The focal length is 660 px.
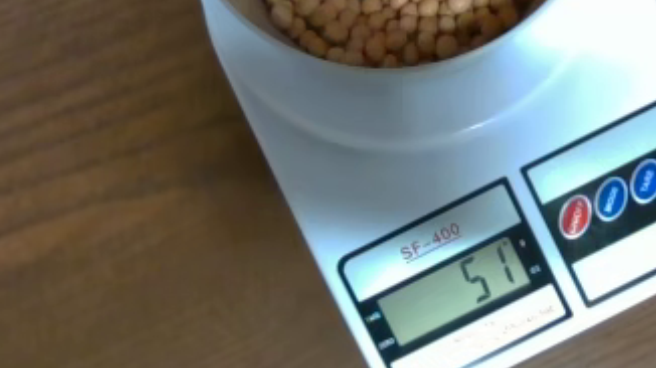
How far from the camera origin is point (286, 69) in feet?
0.69

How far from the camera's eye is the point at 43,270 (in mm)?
271

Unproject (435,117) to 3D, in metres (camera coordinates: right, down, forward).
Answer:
(0.036, -0.022, 0.219)

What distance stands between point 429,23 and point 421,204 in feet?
0.20

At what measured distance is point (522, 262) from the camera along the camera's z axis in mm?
223

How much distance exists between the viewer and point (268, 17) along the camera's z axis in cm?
21.7

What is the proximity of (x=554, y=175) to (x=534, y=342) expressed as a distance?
60 mm

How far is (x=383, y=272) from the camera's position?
0.23 m

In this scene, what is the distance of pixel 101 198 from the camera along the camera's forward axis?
273mm

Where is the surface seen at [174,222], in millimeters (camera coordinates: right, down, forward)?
(-59, 16, 266)

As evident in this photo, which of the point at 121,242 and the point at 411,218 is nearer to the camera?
the point at 411,218

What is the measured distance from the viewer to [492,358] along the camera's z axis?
0.22 meters

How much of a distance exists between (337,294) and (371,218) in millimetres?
29

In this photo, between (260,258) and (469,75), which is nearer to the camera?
(469,75)

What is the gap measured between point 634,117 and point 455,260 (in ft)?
0.27

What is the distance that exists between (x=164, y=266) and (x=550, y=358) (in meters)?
0.15

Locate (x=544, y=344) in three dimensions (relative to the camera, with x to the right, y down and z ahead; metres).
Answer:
(0.076, 0.057, 0.219)

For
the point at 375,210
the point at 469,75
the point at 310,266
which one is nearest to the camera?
the point at 469,75

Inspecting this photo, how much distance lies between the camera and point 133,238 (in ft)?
0.88

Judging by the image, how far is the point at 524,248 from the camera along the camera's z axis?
0.733 ft

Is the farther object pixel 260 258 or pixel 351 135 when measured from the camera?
pixel 260 258

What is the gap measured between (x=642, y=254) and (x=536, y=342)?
5.0 centimetres

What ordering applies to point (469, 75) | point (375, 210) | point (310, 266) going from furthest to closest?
point (310, 266), point (375, 210), point (469, 75)
